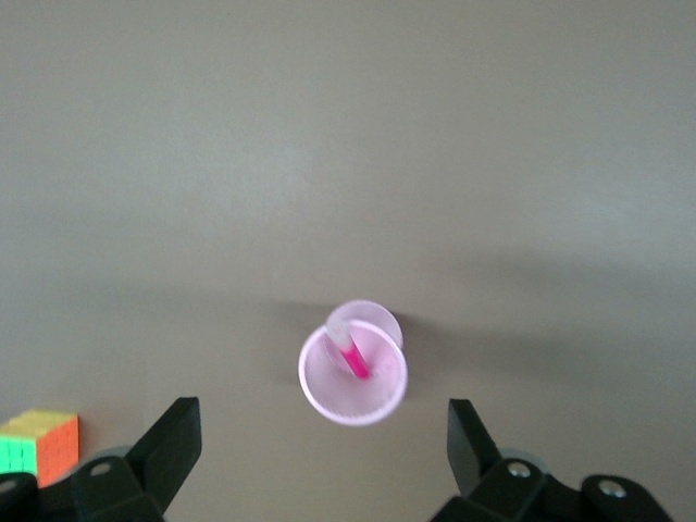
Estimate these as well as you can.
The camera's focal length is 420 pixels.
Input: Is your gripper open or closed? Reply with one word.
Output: Open
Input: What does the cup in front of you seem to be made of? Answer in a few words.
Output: Translucent plastic
Input: How far ahead of the fingertips is the pink marker at (355, 358), measured along the gripper's pointing direction (m)?
Output: 0.22 m
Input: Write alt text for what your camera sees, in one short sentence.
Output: A pink cup with a pink and white pen-like object in it and a colourful puzzle cube sit on a plain grey surface near two black gripper fingers.
